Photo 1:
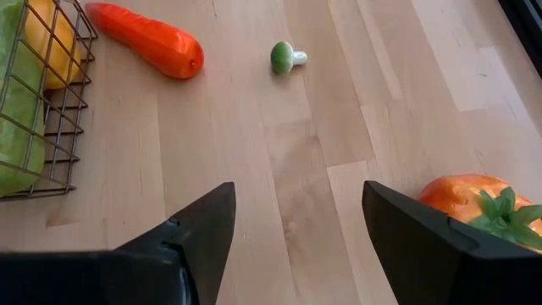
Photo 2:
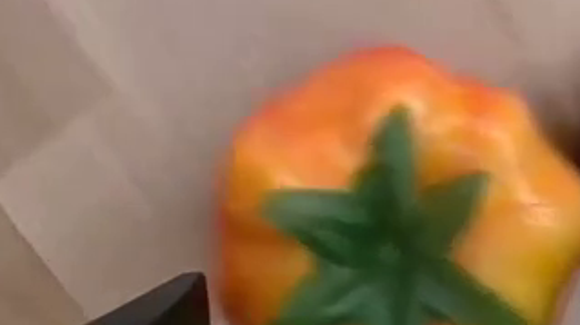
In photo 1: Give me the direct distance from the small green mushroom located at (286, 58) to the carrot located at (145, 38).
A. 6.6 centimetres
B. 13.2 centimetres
B
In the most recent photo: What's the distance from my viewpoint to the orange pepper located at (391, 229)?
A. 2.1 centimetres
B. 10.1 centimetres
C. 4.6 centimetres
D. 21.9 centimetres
B
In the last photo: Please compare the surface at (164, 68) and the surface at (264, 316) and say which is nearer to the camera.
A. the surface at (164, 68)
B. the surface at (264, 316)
B
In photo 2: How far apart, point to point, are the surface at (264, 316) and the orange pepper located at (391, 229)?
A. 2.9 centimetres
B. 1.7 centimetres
A
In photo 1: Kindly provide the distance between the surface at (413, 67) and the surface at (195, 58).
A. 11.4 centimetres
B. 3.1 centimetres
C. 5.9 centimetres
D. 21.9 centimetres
D
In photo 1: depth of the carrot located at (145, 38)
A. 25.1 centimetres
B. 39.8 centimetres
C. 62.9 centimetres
A
